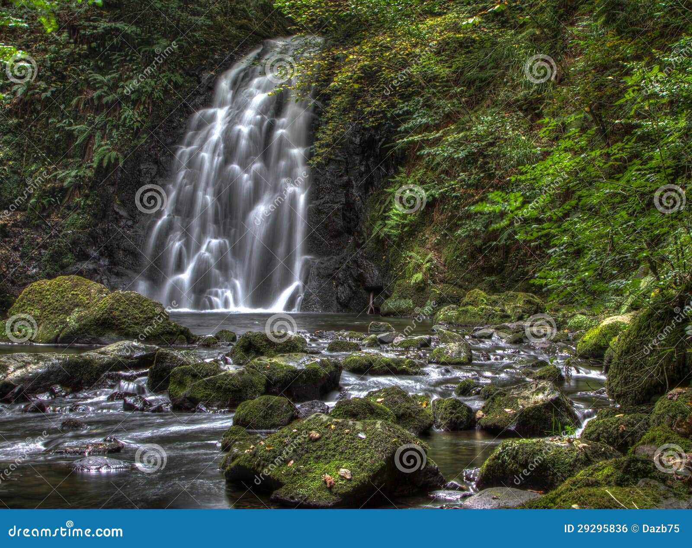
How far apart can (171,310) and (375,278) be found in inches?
298

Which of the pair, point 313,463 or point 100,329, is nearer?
point 313,463

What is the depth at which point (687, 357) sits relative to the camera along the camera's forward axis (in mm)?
5289

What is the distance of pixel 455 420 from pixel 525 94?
13.6 metres

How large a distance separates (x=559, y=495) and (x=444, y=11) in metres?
18.5

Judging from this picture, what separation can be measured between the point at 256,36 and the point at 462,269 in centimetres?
1877

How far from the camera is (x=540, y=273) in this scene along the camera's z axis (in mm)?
5176

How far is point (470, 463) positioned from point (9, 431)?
4803mm

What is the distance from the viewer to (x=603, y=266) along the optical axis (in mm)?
4855

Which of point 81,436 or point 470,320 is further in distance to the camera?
point 470,320

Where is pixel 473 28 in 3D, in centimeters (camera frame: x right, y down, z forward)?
(426, -822, 1759)

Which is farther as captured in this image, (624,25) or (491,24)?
(491,24)

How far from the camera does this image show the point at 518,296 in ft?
48.1

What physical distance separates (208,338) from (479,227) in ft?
27.6

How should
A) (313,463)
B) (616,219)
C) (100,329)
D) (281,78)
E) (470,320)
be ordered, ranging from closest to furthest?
(313,463) → (616,219) → (100,329) → (470,320) → (281,78)

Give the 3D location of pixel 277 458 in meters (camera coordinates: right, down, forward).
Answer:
(-0.52, 1.42, 4.03)

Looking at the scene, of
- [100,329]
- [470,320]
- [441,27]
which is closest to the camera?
[100,329]

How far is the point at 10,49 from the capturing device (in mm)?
10102

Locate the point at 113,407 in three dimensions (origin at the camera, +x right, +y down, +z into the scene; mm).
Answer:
(-2926, 1680, 6621)

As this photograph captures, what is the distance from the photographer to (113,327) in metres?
11.4

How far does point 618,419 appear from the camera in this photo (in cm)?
471

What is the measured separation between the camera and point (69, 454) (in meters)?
4.88

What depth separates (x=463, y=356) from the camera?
9258mm
